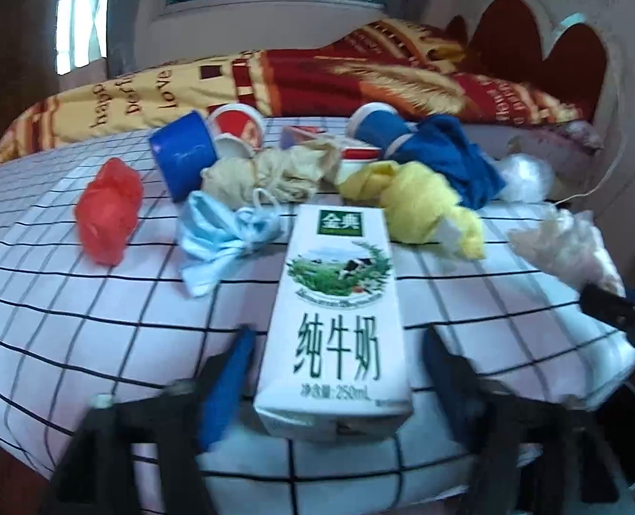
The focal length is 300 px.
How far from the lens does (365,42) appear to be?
4.144 ft

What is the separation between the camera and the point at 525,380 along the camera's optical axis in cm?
12.2

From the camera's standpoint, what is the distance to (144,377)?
0.124 metres

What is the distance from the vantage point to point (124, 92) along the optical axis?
0.449 metres

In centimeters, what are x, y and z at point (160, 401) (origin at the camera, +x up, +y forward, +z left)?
(-4.0, 6.5, 4.4)

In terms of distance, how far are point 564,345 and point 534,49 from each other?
4.536 ft

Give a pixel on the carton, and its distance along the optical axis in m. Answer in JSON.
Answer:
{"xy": [339, 320], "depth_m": 0.107}

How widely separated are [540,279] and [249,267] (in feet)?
0.730

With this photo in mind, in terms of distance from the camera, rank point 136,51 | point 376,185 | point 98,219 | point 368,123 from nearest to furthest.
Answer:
point 98,219 → point 376,185 → point 368,123 → point 136,51

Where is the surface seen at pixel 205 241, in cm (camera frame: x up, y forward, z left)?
(1.0, 17.3, 7.0)

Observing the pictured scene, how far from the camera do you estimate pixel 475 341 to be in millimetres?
146

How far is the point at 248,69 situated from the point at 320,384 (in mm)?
575

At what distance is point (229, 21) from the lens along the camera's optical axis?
55.12 inches

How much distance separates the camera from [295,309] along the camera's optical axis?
0.110 m

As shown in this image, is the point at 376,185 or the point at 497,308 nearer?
the point at 497,308

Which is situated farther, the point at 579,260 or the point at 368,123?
the point at 368,123

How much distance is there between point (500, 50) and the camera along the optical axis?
3.180 feet

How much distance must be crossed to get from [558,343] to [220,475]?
206 millimetres
